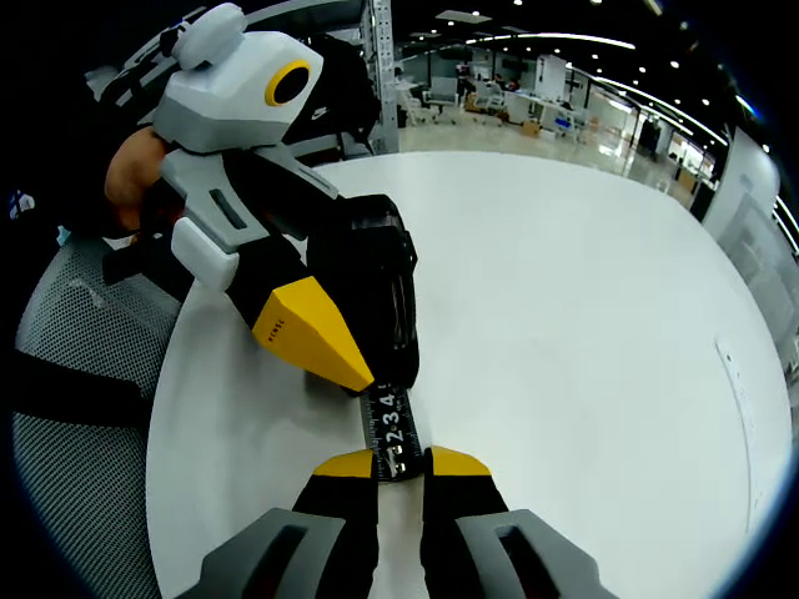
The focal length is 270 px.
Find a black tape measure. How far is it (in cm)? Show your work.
Pixel: (390, 429)
Edge pixels: (366, 438), (414, 426)
Apparent span = √((414 - 366)² + (438 - 426)²) = 49 px
Real span ≈ 2.2 cm
Depth = focal length · real span / apparent span = 270 · 2.2 / 49 = 12.1 cm
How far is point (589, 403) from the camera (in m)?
0.134
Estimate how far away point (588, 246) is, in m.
0.225
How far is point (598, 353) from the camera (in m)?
0.154
